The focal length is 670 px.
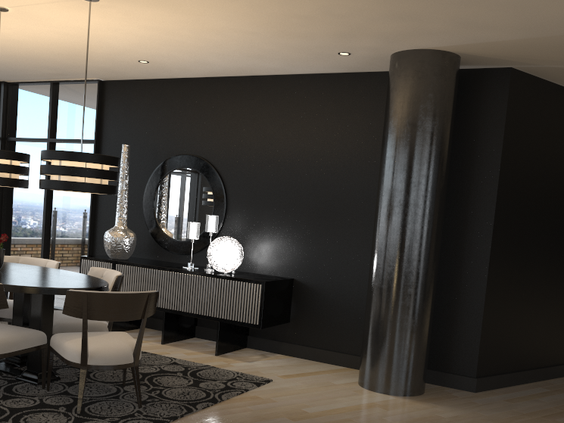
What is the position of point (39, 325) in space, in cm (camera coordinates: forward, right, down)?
(468, -175, 81)

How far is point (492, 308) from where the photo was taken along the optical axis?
5.81 m

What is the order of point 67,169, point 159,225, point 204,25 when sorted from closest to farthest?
point 67,169 → point 204,25 → point 159,225

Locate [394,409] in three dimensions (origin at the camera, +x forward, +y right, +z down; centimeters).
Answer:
(495, 85, 148)

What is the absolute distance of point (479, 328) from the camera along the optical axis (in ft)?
18.8

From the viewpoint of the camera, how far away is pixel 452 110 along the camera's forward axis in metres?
5.47

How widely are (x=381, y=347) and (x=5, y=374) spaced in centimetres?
293

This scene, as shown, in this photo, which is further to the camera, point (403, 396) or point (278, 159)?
point (278, 159)

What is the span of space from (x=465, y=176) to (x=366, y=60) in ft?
4.25

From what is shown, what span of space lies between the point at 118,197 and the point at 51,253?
5.22ft

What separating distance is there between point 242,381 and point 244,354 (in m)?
1.09

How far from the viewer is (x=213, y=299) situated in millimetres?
6209

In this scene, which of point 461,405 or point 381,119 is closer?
point 461,405

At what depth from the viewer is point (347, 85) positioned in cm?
636

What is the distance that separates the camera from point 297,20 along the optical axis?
15.9ft

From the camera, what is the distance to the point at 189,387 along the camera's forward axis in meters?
4.93

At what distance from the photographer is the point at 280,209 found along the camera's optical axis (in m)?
6.62

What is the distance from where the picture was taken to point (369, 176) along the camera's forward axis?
6.23 metres

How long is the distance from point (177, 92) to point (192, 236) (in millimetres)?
1631

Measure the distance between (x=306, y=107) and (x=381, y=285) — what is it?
2.02m

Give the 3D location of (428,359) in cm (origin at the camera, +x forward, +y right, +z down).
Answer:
(553, 121, 123)

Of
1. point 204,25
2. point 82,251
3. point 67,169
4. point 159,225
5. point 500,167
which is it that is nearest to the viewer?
point 67,169
